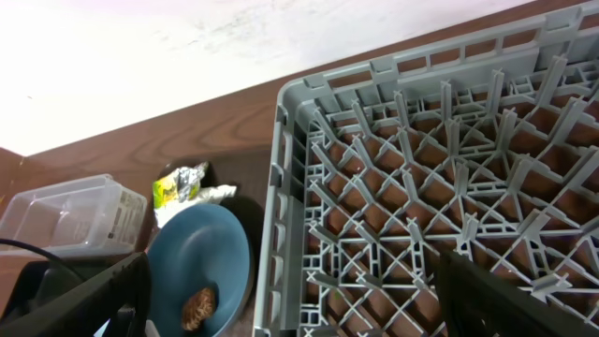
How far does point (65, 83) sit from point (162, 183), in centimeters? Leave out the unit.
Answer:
32.2
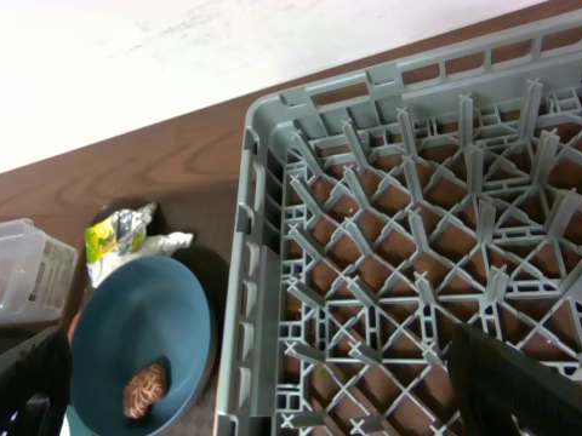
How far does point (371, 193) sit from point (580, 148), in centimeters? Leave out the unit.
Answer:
19.3
